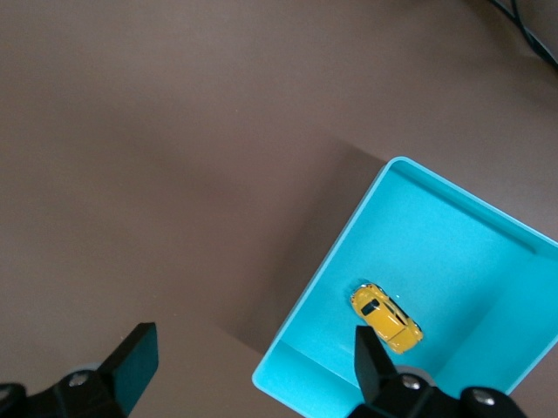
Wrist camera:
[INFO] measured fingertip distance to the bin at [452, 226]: 35.5 cm.
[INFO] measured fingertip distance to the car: 31.3 cm.
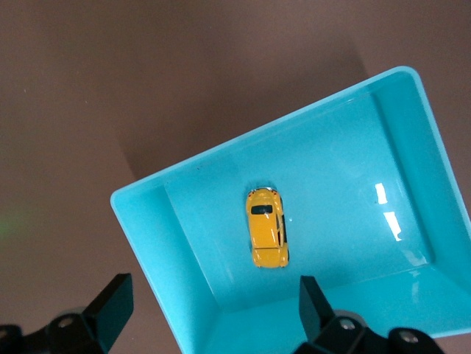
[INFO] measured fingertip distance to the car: 19.1 cm.
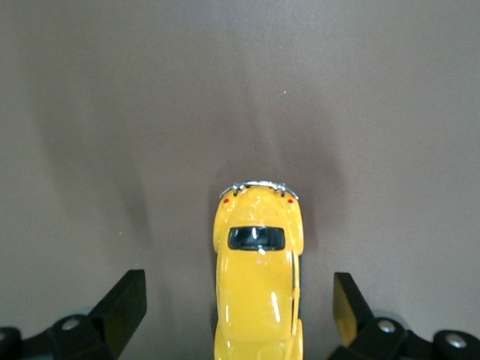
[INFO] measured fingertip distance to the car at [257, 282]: 1.9 cm.
